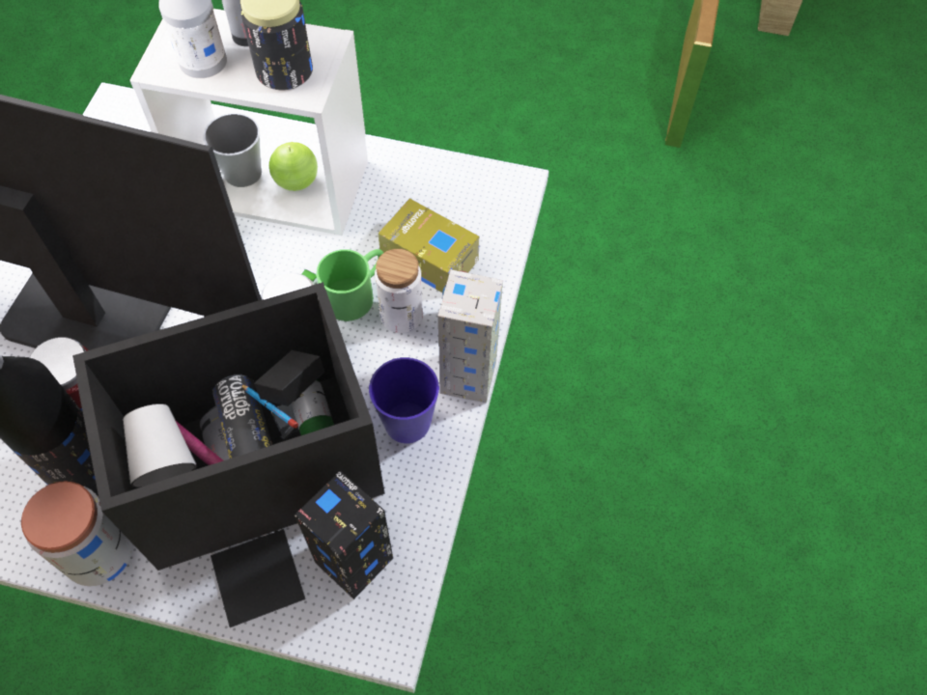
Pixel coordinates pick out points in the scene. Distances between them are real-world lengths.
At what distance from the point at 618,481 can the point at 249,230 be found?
1.11 m

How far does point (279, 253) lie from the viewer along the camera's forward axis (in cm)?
143.0

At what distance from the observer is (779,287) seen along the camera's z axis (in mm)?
2449

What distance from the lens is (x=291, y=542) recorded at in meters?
1.21

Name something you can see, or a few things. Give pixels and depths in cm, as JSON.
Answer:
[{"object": "pencil", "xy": [270, 406], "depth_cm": 112.3}]

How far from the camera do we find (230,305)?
1.23 meters

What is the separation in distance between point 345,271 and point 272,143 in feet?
0.95

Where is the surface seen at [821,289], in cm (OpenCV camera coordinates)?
(92.7, -15.1, 244.7)

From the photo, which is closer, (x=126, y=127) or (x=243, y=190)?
(x=126, y=127)

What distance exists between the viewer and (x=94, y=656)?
77.79 inches

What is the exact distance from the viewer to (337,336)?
3.627 feet

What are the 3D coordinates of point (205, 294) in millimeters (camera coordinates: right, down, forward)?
(-335, -68, 1225)

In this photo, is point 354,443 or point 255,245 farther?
point 255,245

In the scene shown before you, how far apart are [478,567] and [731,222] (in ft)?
3.85

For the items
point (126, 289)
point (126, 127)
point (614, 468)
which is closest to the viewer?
point (126, 127)

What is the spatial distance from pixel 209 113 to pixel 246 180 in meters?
0.13

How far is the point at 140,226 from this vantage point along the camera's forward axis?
3.680 feet

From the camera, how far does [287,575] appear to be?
3.885 ft
